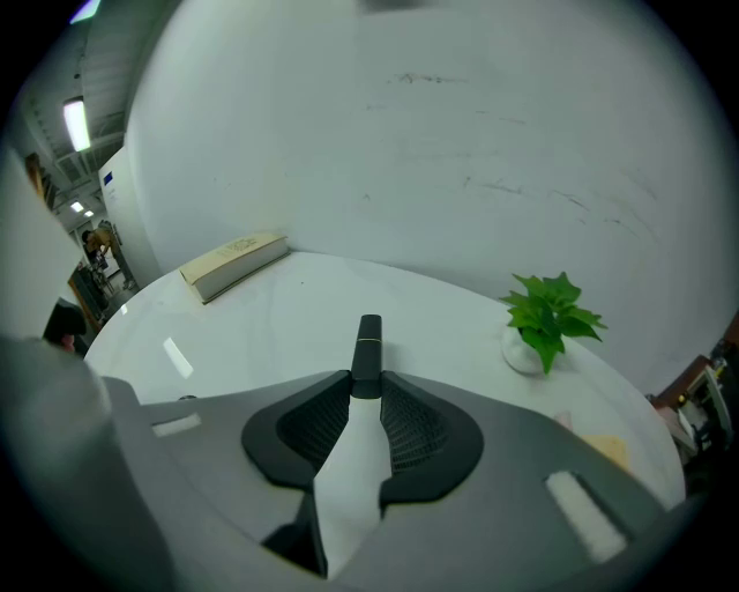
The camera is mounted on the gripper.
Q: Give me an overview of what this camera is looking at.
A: A gripper with grey and black parts reaches over a white table that stands against a scuffed white wall. A thick book lies toward the left, a small leafy plant in a white pot stands on the right, and a slim black item is at the gripper's tip. Past the wall on the left, a room with ceiling lights can be seen.
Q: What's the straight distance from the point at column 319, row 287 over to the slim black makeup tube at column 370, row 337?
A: distance from the point at column 319, row 287 to the slim black makeup tube at column 370, row 337 is roughly 172 mm
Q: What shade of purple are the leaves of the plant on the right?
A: The plant's leaves are green, not purple.
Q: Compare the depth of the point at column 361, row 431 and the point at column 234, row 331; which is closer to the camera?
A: Depth-wise, of the point at column 361, row 431 and the point at column 234, row 331, the nearer is the point at column 361, row 431.
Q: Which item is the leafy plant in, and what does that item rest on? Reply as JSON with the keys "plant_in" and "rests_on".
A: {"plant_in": "white pot", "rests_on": "white table"}
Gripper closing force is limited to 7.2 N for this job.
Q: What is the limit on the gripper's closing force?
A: The gripper's closing force is limited to 7.2 N.
